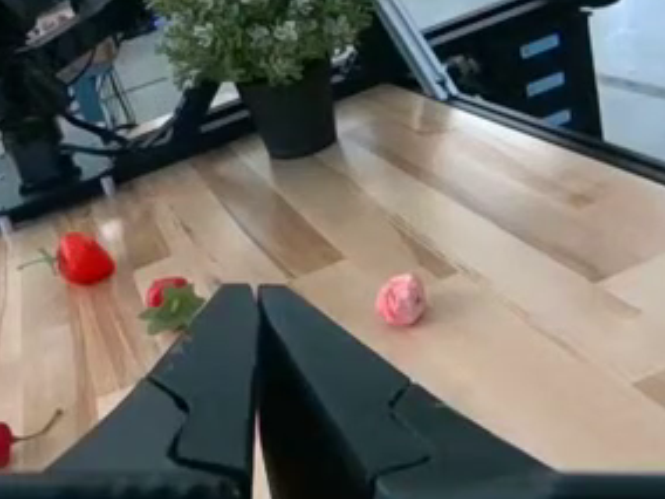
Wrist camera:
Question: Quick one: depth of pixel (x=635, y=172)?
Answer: 506 mm

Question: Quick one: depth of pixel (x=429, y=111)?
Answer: 685 mm

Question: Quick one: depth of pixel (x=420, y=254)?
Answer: 480 mm

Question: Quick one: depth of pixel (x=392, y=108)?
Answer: 716 mm

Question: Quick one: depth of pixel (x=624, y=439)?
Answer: 326 mm

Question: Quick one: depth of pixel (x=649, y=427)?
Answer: 328 mm

